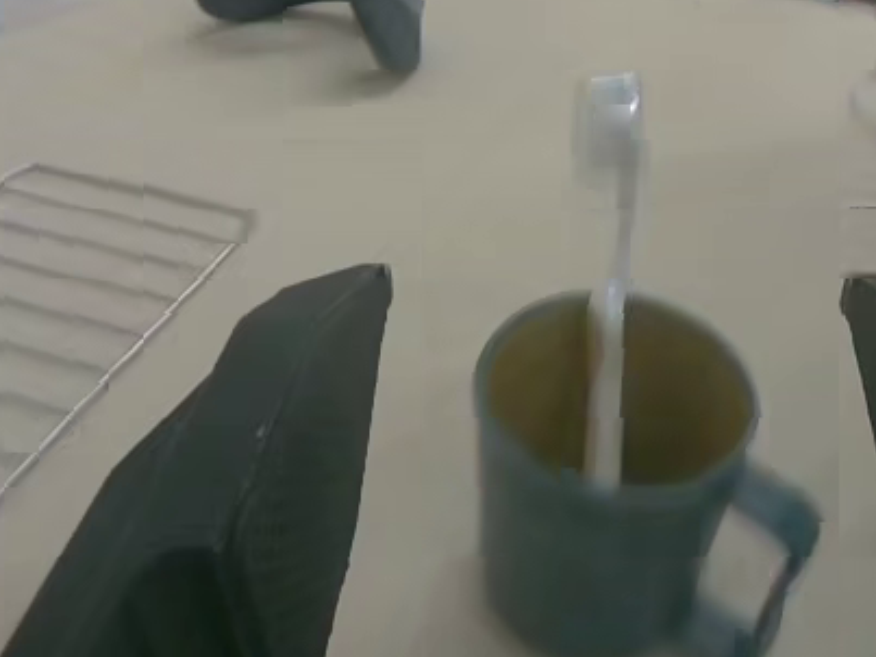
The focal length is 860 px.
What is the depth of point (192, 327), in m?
0.377
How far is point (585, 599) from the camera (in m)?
0.248
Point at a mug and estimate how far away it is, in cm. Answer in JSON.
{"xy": [592, 568], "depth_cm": 23.8}
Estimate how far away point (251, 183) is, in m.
0.466
